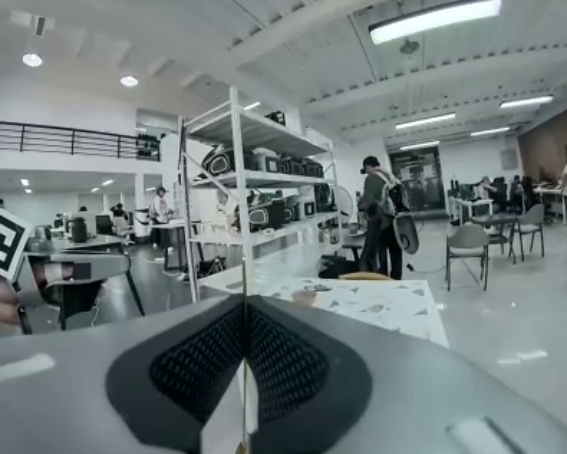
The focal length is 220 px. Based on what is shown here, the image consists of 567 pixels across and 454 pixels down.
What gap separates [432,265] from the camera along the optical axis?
3.062m

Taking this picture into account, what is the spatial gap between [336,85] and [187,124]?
249.2 cm

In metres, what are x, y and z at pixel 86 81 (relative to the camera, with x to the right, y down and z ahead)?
(-5.341, -3.851, 3.625)

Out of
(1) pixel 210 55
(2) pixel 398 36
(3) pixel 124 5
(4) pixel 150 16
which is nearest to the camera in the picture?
(3) pixel 124 5

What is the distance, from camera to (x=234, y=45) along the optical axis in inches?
66.90

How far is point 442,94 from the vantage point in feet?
10.207

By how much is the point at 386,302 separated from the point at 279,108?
2.843 m

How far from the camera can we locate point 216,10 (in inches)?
47.42

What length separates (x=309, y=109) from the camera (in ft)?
11.229

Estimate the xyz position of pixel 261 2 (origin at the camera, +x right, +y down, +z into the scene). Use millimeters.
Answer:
(-111, -1809, 1201)

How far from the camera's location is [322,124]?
159.64 inches

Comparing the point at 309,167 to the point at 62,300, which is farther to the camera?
the point at 309,167

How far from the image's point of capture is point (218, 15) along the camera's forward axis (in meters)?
1.259

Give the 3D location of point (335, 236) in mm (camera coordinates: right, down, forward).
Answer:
(702, 133, 2976)

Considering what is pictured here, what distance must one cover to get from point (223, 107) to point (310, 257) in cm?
160.1

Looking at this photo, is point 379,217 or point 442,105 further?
point 442,105

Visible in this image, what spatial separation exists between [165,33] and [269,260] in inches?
90.53

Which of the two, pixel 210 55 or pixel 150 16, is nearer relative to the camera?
pixel 150 16

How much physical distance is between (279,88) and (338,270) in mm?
2432

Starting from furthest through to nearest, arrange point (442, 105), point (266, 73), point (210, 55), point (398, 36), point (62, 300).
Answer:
point (442, 105)
point (266, 73)
point (210, 55)
point (398, 36)
point (62, 300)

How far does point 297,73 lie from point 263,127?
156.5 cm

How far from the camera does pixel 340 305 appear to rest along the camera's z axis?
941 millimetres

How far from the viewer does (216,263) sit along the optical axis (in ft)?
9.665
